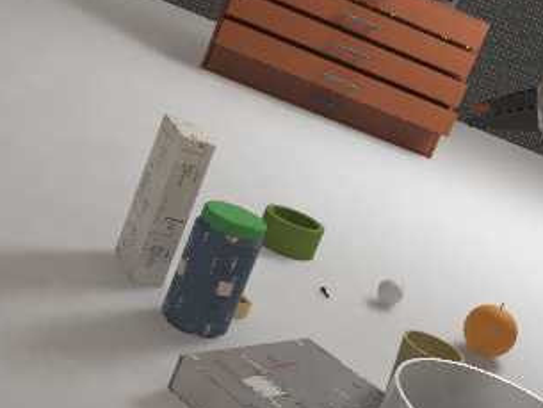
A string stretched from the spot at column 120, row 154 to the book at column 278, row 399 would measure 796 mm.
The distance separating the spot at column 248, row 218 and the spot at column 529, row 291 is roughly 920 mm.
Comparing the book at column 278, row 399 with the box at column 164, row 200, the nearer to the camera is the book.
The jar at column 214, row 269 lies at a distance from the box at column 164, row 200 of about 118 mm.
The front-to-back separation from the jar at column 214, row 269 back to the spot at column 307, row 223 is 464 mm.
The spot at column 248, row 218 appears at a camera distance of 953 mm.
